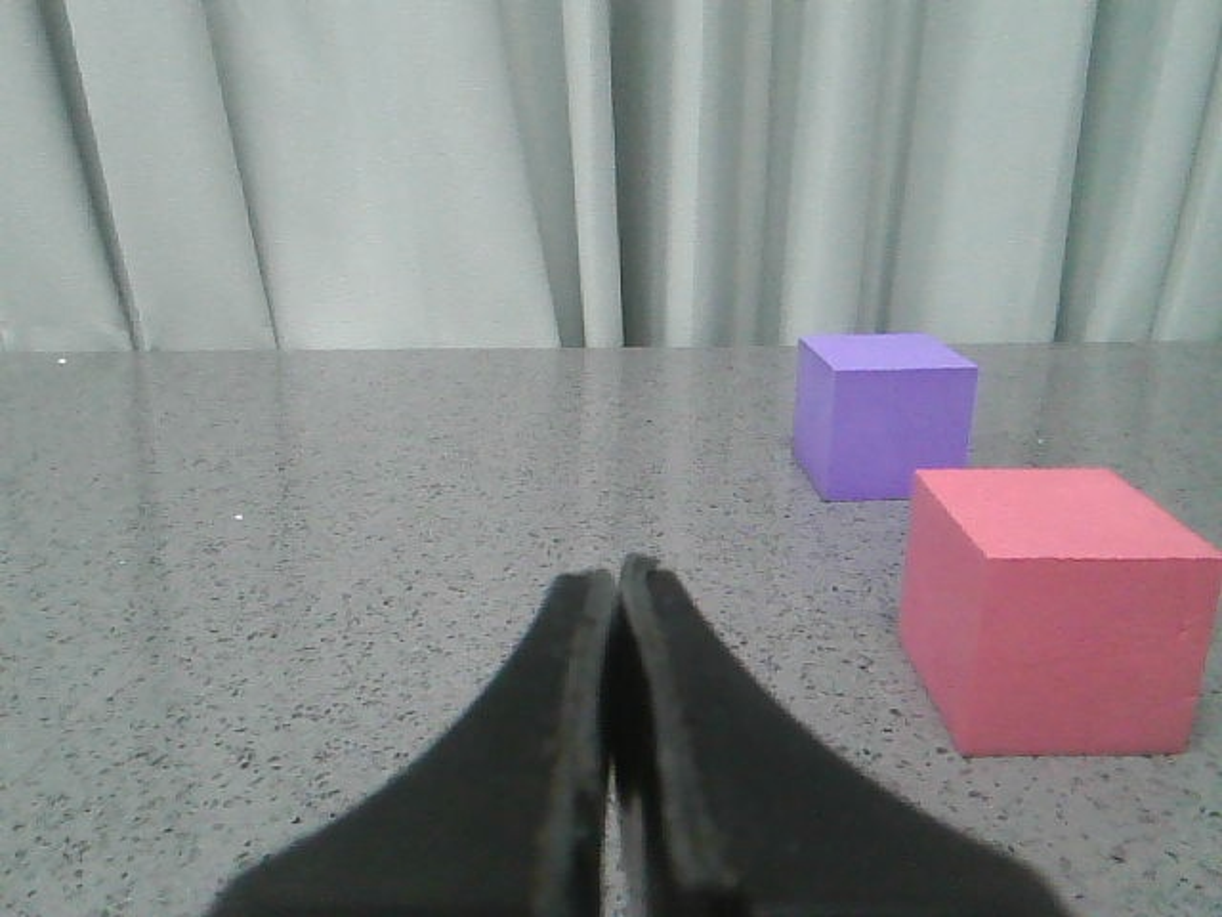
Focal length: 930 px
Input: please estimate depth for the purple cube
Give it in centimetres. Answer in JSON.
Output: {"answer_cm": 39.4}
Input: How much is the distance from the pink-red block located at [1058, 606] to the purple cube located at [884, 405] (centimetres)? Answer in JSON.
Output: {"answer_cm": 16.5}
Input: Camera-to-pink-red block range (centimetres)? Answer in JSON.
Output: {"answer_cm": 23.7}
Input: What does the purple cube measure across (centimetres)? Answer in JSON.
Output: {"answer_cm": 8.1}
